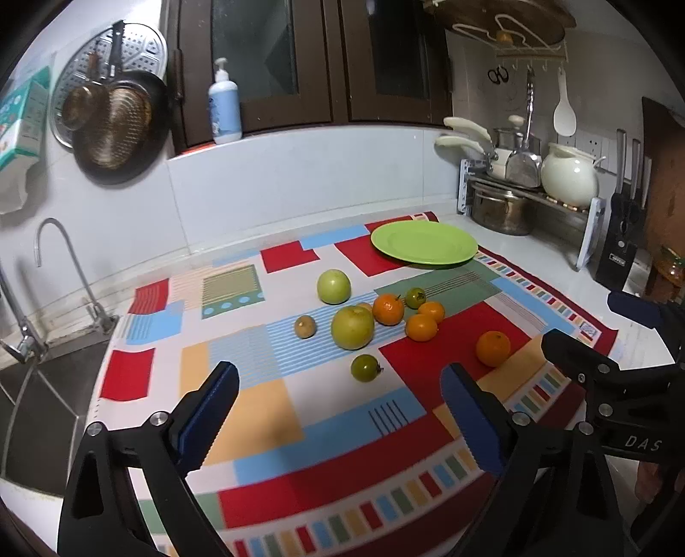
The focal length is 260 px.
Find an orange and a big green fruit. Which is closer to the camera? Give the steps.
Orange: at (493, 347), depth ≈ 24.2 cm
Big green fruit: at (353, 321), depth ≈ 27.8 cm
Comparison: 24.2 < 27.8
Closer to the camera: orange
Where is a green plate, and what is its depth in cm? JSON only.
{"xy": [427, 242], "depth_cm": 52.9}
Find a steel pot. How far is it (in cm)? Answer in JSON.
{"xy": [498, 209], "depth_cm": 55.1}
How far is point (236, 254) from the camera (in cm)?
51.4
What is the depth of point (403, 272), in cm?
43.8
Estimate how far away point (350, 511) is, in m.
0.149
